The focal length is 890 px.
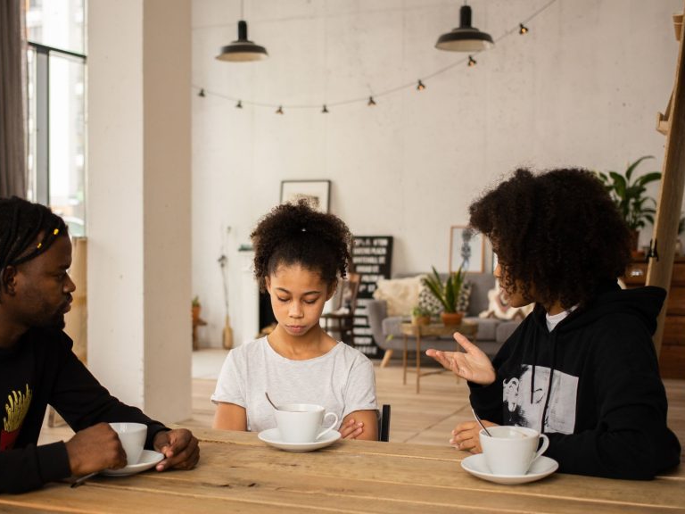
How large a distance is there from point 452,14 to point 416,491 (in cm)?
777

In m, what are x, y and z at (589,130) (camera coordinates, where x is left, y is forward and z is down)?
(-2.22, 8.11, -1.14)

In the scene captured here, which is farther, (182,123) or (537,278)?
(182,123)

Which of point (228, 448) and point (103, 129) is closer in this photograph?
point (228, 448)

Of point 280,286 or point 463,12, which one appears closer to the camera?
point 280,286

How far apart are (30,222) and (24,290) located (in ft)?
0.38

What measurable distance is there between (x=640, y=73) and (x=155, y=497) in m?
7.53

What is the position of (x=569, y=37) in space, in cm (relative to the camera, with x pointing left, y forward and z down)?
(-206, 816, -199)

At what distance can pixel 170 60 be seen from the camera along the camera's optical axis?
4.92 meters

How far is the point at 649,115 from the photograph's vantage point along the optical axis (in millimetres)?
7928

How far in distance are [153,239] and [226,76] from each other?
4953 mm

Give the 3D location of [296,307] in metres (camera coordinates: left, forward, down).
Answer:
(0.11, 2.09, 0.12)

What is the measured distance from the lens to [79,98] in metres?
7.98

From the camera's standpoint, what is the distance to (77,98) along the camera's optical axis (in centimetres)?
796

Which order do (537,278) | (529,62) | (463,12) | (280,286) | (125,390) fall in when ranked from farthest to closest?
(529,62)
(463,12)
(125,390)
(280,286)
(537,278)

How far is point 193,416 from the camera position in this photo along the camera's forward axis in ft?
17.6

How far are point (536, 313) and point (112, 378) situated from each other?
11.0ft

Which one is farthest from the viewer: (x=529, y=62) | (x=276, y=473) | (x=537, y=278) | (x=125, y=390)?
(x=529, y=62)

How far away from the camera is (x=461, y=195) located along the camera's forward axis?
8504 millimetres

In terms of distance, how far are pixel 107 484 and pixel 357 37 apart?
800 cm

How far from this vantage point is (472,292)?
26.8 ft

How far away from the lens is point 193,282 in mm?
9367

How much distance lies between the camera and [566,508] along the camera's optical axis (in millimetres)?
1216
